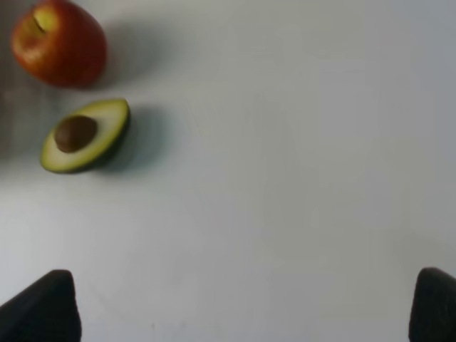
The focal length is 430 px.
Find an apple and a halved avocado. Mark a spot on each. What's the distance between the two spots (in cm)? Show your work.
Apple: at (58, 39), depth ≈ 38.6 cm
Halved avocado: at (89, 135), depth ≈ 38.6 cm
Offset across the image ≈ 8.8 cm
Depth offset = 38.6 − 38.6 = 0.0 cm
Distance = √(offset across the image² + depth offset²) = √(8.8² + 0.0²) = 8.8 cm
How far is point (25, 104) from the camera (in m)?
0.448
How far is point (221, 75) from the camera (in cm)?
40.4
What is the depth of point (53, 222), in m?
0.408
